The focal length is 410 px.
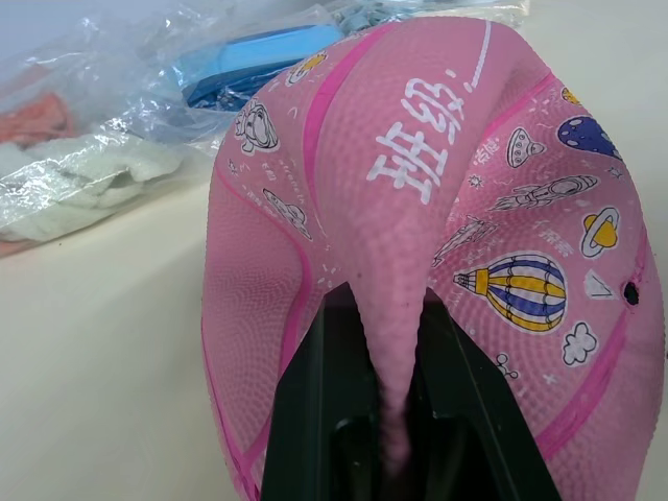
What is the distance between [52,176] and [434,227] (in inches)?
12.18

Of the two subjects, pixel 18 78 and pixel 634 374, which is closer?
pixel 634 374

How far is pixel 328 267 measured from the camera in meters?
0.11

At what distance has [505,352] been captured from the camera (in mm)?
94

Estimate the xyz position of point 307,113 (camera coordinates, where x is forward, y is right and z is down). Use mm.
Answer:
(91, -6, -30)

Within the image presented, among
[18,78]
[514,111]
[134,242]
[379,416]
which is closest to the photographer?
[379,416]

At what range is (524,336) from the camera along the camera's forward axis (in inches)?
3.77

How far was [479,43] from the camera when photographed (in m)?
0.11

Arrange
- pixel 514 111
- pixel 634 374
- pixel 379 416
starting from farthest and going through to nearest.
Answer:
pixel 514 111 → pixel 634 374 → pixel 379 416

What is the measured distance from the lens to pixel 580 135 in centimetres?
13.3

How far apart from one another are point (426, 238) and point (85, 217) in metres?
0.32

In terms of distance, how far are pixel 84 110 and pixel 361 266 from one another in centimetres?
39.7

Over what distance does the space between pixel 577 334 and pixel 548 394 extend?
0.055ft

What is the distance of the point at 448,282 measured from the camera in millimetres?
105

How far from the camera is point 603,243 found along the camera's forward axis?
0.11 meters

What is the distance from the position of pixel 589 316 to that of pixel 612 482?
1.40 inches

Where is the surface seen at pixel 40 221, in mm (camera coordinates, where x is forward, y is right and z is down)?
(292, -213, -20)

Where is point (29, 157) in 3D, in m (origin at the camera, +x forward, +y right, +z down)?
(0.291, -0.219, -0.066)

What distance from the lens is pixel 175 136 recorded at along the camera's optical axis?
337mm

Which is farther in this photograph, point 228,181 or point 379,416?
point 228,181

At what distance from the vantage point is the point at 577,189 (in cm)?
12.1

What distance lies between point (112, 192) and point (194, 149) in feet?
0.25

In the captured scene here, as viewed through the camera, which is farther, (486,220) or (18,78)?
(18,78)
